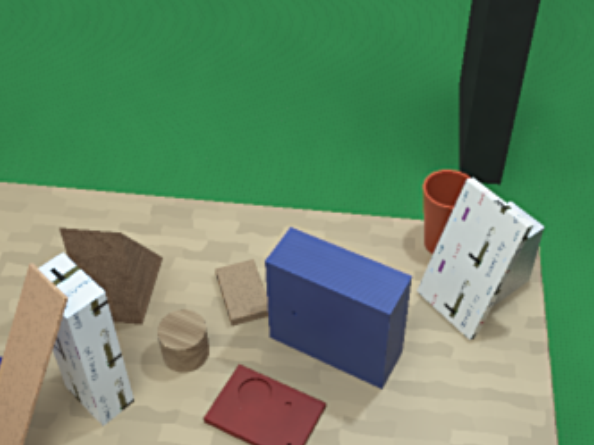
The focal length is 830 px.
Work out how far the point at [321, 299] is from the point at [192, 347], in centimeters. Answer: 15.9
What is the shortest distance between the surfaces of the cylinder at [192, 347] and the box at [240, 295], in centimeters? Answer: 3.5
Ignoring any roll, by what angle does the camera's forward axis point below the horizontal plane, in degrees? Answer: 47
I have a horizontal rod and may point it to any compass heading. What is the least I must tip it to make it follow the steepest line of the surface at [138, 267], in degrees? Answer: 89
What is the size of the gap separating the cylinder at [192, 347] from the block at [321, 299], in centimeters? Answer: 7.1
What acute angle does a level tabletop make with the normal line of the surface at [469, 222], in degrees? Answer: 21
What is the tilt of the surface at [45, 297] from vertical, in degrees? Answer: 31
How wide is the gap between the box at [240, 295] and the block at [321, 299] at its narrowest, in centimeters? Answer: 1.3
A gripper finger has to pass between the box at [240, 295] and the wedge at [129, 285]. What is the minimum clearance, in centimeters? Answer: 7.3
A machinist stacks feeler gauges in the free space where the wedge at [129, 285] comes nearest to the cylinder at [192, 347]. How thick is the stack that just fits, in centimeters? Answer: 4.1
